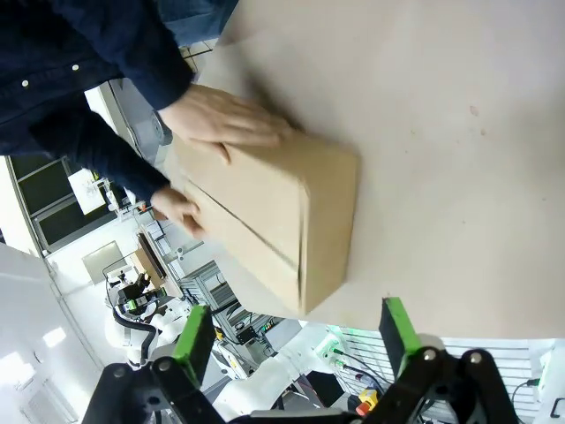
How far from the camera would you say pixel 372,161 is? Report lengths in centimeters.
Seen from the camera, pixel 372,161 lies at a depth of 40.6 centimeters.
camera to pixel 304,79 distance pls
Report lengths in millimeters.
From the lens, pixel 304,79 is about 435 millimeters away.
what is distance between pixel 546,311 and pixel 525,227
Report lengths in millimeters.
The estimated distance from pixel 525,227 to pixel 546,311 is 112 millimeters.
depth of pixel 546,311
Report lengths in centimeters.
In this image, the depth of pixel 546,311 is roughly 26.6 centimeters.
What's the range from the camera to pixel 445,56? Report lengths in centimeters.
From the viewpoint of this photo, pixel 445,56 is 25.2 centimeters away.
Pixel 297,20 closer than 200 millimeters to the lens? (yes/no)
no
